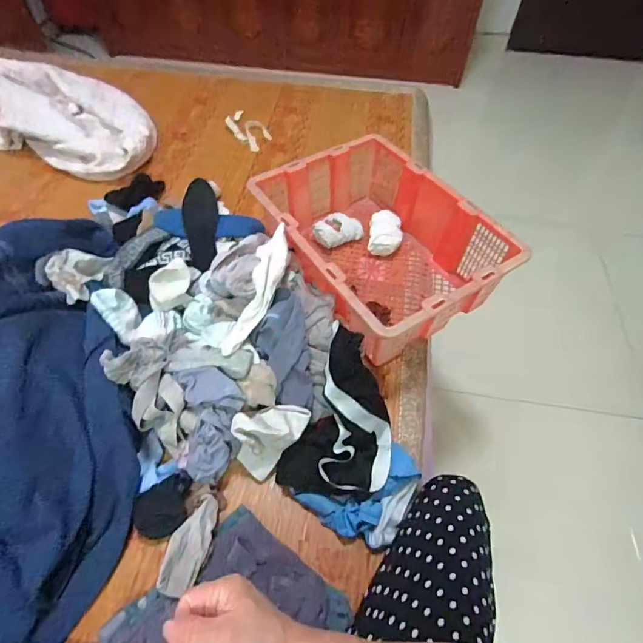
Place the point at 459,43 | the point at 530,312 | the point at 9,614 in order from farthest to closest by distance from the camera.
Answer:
the point at 459,43 > the point at 530,312 > the point at 9,614

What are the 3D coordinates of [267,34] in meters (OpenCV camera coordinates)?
(-0.276, -1.459, 2.121)

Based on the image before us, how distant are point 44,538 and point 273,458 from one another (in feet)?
0.997

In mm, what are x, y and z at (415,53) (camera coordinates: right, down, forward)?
(449, -1285, 1998)

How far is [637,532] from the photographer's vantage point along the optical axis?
109.1 centimetres

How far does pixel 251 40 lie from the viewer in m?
2.137

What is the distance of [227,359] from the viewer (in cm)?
66.1

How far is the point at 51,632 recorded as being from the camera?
20.14 inches

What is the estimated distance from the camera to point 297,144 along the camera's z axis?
1.173 meters

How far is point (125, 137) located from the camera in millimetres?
1038

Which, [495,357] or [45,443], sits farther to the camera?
[495,357]

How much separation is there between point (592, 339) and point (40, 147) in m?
1.659

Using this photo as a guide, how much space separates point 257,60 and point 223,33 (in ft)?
0.658

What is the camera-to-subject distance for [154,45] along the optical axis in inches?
83.29

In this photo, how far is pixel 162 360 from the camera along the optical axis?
637mm

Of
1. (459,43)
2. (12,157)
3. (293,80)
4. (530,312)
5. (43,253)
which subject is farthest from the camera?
(459,43)

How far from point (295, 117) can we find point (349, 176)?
422mm

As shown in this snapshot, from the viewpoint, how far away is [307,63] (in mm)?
2173

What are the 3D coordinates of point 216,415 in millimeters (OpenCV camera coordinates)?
(-157, 140, 625)

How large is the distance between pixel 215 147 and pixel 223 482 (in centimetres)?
90.7

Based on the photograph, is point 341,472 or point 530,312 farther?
point 530,312

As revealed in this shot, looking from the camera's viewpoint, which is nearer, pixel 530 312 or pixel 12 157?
pixel 12 157

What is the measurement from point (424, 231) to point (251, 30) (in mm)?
1836
